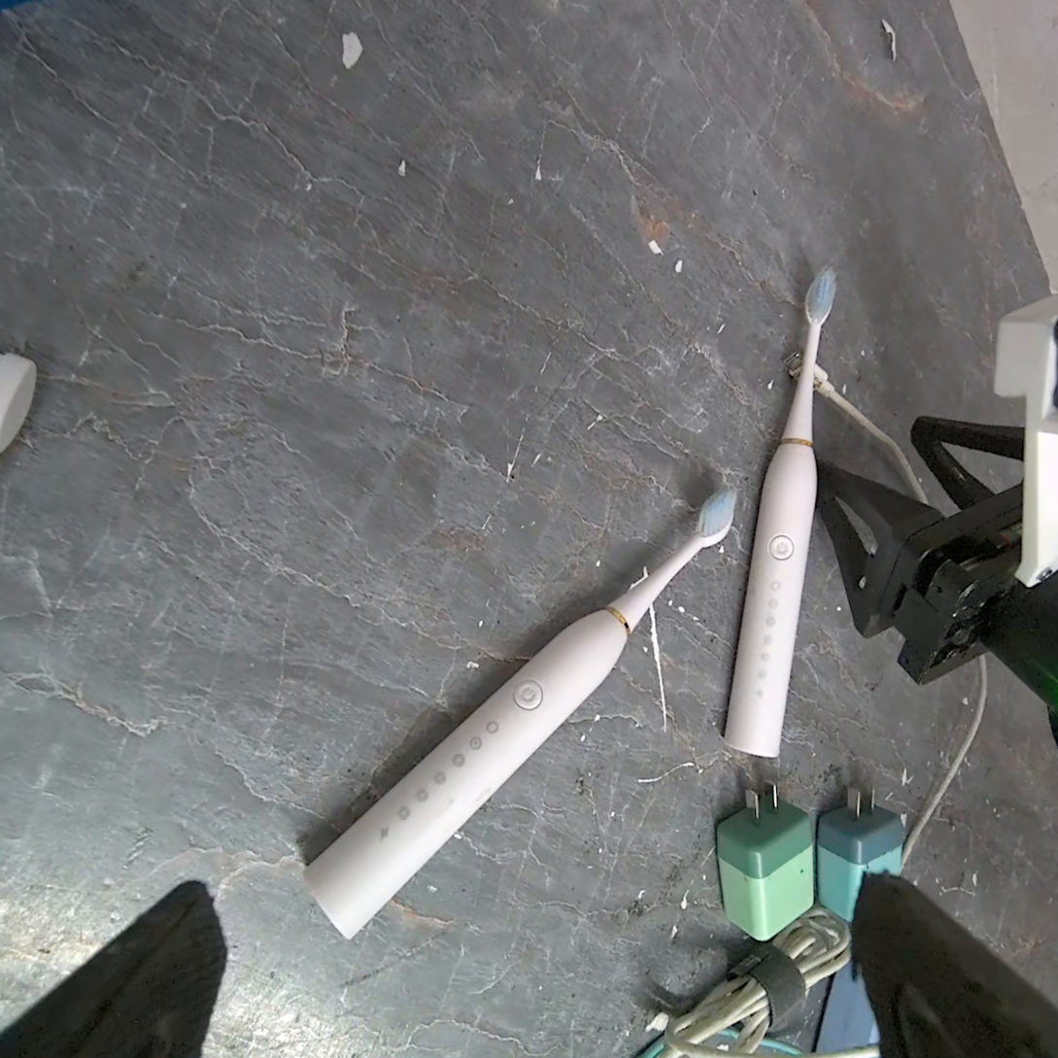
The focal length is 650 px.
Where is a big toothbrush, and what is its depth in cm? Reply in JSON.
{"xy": [372, 860], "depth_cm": 20.1}
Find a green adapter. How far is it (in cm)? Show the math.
Position in the image: (767, 839)
Endpoints: (719, 867), (814, 859)
Size in pixels = √((814 − 719)² + (867 − 859)²) = 95 px
Physical size ≈ 4.5 cm
Distance = focal length × physical size / size in pixels = 650 × 4.5 / 95 = 30.8 cm
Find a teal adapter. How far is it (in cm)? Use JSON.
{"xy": [858, 832], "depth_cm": 33.7}
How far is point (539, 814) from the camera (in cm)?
25.8
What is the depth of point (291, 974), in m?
0.212
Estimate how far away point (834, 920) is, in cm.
34.3
